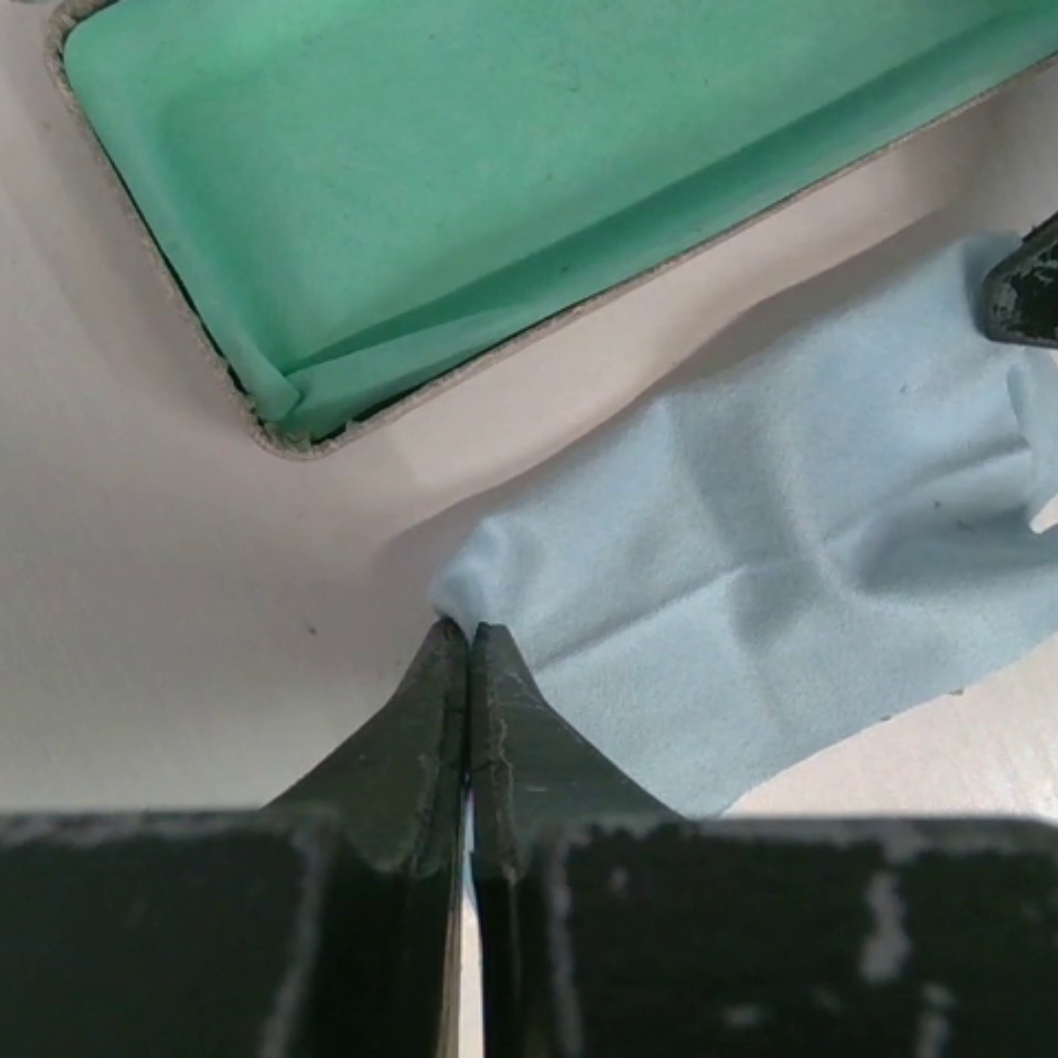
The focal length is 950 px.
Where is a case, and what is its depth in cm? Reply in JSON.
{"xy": [534, 155], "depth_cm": 14.9}
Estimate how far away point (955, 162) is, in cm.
16.8
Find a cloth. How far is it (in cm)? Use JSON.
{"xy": [776, 563], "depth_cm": 16.1}
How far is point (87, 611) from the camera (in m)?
0.141
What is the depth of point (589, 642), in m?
0.157
